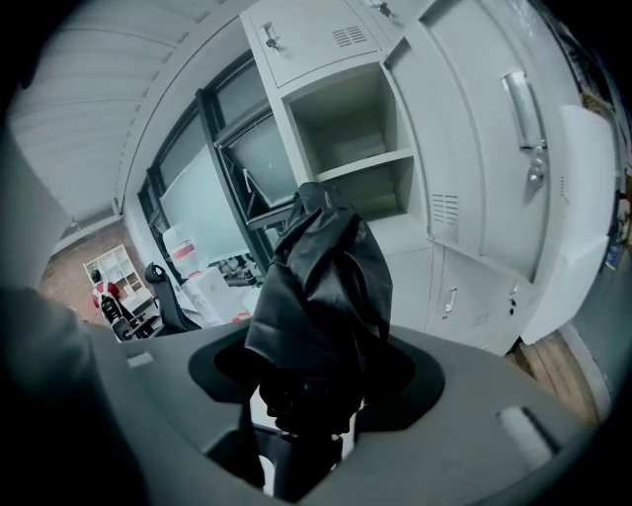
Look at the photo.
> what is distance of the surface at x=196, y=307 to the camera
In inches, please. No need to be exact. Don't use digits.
Forty-four inches.
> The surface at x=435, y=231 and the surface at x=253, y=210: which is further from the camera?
The surface at x=253, y=210.
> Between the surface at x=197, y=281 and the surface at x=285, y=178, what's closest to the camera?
The surface at x=197, y=281.
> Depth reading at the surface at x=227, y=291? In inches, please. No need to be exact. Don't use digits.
Forty-nine inches.
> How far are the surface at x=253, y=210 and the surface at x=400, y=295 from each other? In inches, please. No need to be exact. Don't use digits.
Fifty-six inches.
